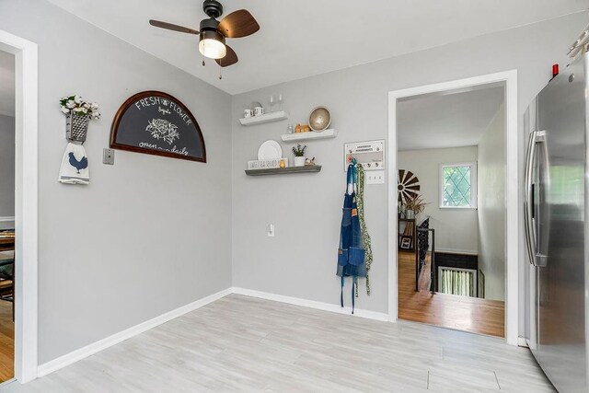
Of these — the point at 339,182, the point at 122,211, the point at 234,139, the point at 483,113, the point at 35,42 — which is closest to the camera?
the point at 35,42

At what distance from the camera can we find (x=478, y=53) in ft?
8.09

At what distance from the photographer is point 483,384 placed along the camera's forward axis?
183 cm

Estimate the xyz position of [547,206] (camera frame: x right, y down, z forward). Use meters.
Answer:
(1.54, 0.06, 1.75)

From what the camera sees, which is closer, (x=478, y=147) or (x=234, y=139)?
(x=234, y=139)

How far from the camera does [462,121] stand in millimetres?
4824

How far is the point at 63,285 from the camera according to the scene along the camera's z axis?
2.07 metres

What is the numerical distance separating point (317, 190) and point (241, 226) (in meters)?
1.14

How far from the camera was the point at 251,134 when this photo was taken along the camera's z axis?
11.7 feet

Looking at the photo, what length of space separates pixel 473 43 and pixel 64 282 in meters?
3.77

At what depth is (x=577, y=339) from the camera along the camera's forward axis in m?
1.46

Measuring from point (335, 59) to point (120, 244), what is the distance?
262cm

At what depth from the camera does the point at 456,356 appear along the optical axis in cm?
216

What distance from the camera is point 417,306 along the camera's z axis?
3186mm

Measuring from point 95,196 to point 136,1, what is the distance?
1.47 meters

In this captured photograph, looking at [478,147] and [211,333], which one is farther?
[478,147]

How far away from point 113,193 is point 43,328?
104 centimetres

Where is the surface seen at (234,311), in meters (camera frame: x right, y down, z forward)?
(-0.64, 1.22, 3.05)

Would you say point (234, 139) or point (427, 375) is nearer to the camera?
point (427, 375)

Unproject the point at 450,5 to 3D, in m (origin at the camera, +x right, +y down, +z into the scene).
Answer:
(1.12, -1.37, 2.06)

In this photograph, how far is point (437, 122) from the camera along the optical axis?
4949 millimetres

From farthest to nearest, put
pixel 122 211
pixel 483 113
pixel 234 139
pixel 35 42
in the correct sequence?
pixel 483 113, pixel 234 139, pixel 122 211, pixel 35 42

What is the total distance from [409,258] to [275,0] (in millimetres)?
5446
